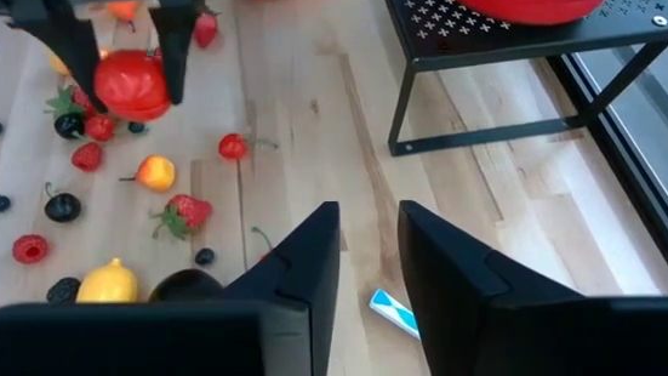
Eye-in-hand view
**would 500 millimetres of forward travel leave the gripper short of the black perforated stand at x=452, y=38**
No.

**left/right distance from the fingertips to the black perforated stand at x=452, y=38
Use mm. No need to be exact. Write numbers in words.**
Right by seventy millimetres.

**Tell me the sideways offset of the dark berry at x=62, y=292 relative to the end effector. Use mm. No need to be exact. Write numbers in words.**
Left by two hundred eighteen millimetres.

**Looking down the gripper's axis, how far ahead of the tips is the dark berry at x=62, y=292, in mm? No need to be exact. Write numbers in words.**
One hundred forty-four millimetres.

